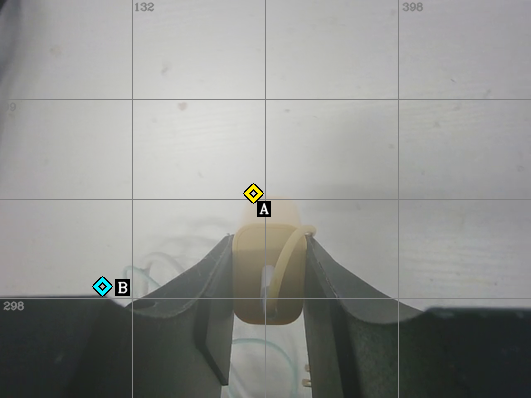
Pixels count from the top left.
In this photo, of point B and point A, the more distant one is point B.
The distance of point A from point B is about 15.6 cm.
